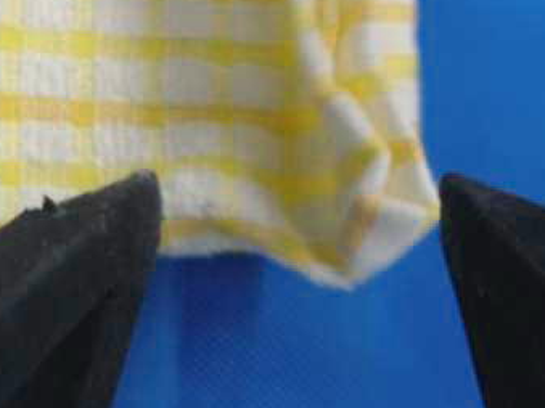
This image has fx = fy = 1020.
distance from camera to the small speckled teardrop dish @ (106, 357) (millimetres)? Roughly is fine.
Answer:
I don't see a small speckled teardrop dish.
Please compute the straight-line distance between the spot at pixel (458, 24) and the towel @ (119, 24). I need it in millimetres. Roughly is fine.
Answer:
Approximately 74 mm
